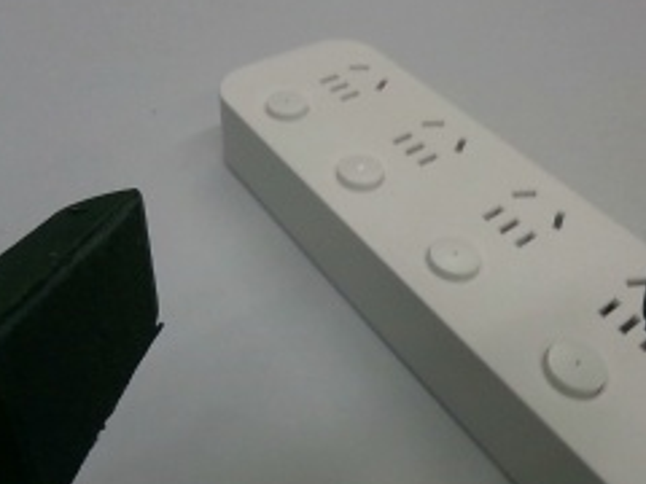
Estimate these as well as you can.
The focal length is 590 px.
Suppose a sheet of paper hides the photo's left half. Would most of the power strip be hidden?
no
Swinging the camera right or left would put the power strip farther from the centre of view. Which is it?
left
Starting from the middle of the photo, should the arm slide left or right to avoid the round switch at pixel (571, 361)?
left
